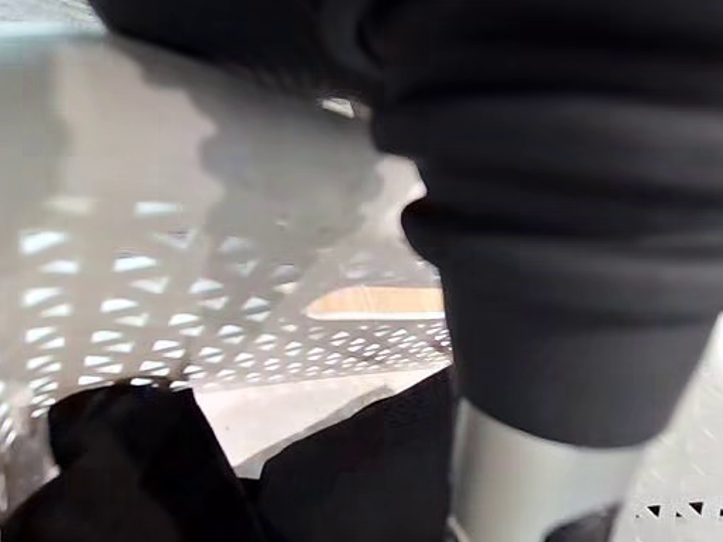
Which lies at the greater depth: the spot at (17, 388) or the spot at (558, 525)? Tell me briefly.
It would be the spot at (17, 388).
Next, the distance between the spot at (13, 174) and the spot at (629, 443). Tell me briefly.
The distance is about 0.117m.
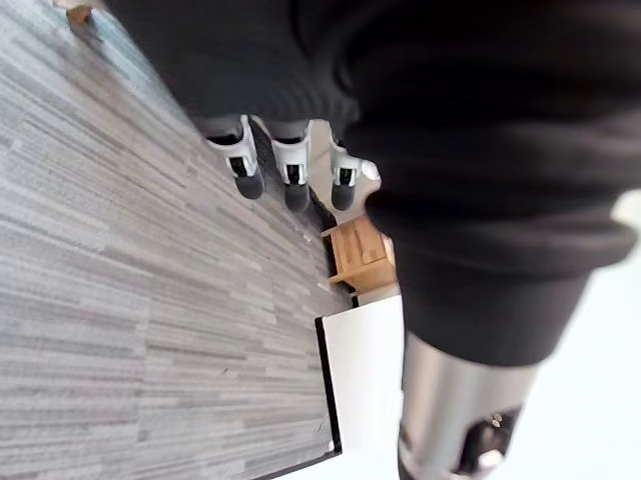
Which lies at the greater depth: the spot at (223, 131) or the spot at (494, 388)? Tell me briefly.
It would be the spot at (223, 131).
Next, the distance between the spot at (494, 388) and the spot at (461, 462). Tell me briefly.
The distance is about 0.023m.
